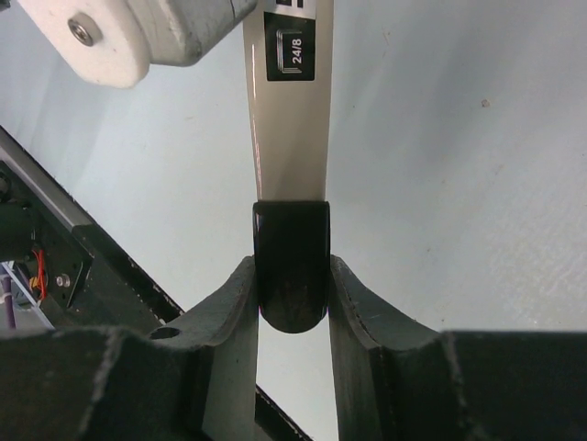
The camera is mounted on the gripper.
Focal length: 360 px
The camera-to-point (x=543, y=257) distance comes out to 18.4 centimetres.
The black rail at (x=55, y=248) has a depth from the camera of 36.5 centimetres.
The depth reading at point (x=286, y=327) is 13.7 centimetres.
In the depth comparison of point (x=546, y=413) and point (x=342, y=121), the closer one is point (x=546, y=413).
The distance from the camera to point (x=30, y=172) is 39.4 centimetres.
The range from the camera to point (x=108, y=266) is 33.7 centimetres.
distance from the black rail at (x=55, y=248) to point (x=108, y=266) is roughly 7.7 centimetres
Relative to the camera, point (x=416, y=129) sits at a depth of 20.8 centimetres.
